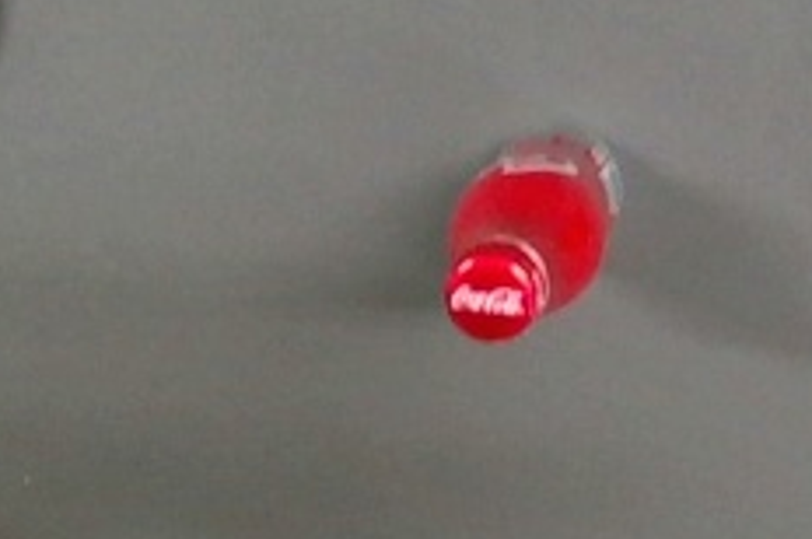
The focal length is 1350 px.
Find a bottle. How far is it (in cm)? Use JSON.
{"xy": [530, 225], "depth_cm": 40.0}
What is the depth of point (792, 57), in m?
0.53
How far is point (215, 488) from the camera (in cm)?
60.1
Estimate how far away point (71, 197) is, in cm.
57.3
